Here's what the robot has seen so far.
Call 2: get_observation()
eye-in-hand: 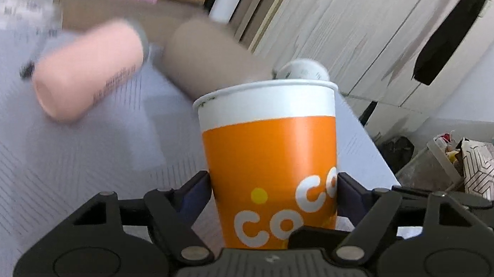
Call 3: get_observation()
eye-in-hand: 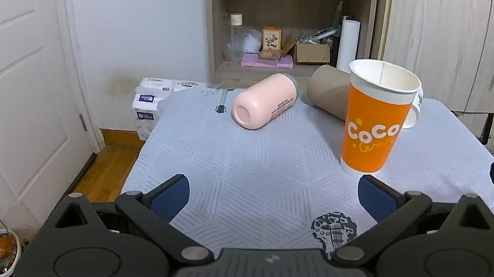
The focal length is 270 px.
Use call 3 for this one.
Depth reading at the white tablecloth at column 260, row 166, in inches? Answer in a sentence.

The white tablecloth at column 260, row 166 sits 13.0in from the camera.

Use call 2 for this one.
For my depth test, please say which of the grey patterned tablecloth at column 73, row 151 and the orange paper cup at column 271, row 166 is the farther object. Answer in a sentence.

Of the grey patterned tablecloth at column 73, row 151 and the orange paper cup at column 271, row 166, the more distant from the viewpoint is the grey patterned tablecloth.

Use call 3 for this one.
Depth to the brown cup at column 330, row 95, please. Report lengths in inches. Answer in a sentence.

The brown cup at column 330, row 95 appears at a camera distance of 16.5in.

